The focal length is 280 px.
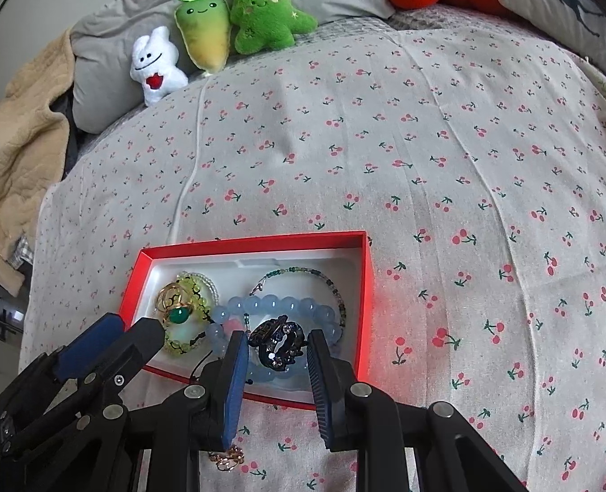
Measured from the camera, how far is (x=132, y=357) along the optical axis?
4.35 inches

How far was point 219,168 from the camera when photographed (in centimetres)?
29.5

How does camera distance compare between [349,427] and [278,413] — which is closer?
[349,427]

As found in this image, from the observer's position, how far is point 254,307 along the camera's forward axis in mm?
157

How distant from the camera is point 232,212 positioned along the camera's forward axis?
9.82 inches

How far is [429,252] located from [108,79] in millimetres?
801

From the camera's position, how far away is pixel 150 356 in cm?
12.1

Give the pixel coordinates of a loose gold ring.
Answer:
(225, 459)

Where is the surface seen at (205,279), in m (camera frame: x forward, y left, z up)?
(0.187, 0.070, -0.024)

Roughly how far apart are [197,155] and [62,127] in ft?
2.27

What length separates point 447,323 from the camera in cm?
15.2

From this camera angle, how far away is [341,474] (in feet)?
0.40

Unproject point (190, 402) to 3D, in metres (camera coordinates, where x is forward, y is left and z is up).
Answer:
(0.066, 0.032, -0.045)

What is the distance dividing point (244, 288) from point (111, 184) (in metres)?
0.37

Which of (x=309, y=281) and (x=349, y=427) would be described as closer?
(x=349, y=427)

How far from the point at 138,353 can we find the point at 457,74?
1.331 feet

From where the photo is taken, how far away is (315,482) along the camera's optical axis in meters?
0.12

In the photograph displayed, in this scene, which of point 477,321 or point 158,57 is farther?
point 158,57
